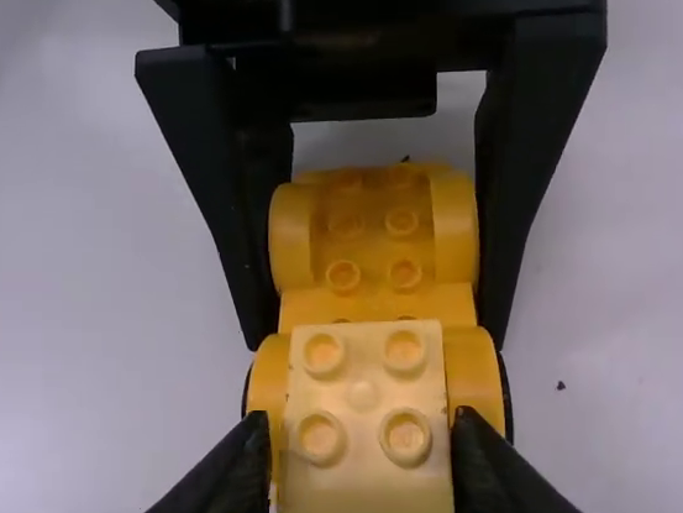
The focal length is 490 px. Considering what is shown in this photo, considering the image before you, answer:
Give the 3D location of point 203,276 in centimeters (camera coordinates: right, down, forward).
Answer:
(-4.7, 0.7, 16.5)

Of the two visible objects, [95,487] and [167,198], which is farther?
[167,198]

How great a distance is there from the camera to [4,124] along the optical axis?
22.9 centimetres

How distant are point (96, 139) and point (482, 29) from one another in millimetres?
174

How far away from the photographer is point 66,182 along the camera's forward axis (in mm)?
201

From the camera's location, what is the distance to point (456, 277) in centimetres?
12.3

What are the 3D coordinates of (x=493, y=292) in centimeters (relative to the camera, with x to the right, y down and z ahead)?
(3.8, 0.9, 12.0)

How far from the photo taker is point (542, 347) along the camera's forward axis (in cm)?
13.4

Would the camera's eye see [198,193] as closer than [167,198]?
Yes

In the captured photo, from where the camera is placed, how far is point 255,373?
0.355ft

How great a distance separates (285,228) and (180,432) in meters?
0.066

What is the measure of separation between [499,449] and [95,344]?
134 mm

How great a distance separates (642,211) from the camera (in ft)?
0.498

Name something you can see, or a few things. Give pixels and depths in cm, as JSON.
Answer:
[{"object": "pale yellow brick", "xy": [364, 462], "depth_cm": 9.0}]

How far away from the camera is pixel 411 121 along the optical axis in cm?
18.9

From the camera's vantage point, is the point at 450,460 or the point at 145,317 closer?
the point at 450,460

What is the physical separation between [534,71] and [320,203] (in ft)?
0.207

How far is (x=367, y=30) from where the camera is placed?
105 mm
